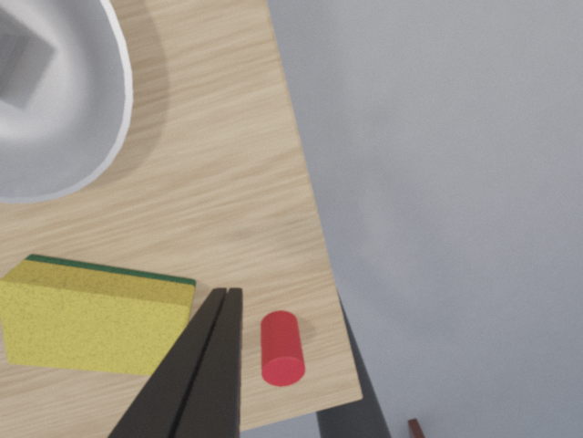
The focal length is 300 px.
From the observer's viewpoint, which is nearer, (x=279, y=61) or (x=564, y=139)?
(x=279, y=61)

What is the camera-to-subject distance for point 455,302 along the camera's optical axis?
1266 millimetres

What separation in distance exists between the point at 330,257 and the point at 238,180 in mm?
933

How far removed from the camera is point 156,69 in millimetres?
155

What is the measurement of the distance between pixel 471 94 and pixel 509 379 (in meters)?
1.531

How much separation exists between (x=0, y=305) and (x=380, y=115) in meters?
0.897

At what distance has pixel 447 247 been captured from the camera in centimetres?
112.7

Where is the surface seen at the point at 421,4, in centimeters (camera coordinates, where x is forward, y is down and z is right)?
(75.9, -54.8, 33.2)

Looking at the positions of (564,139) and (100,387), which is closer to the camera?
(100,387)

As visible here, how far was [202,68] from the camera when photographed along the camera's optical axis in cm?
15.7

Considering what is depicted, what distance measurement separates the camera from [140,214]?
0.625 ft

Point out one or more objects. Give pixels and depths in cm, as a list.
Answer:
- cylinder [281, 349]: 20.6 cm
- sponge [91, 315]: 18.4 cm

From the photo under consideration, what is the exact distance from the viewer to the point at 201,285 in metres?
0.220

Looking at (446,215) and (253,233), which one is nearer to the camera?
(253,233)

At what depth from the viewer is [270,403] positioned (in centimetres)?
29.4

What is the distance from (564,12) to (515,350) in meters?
1.424

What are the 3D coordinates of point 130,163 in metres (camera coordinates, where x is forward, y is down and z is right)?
(0.175, -0.032, -0.095)

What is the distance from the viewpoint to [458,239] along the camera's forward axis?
3.658 ft
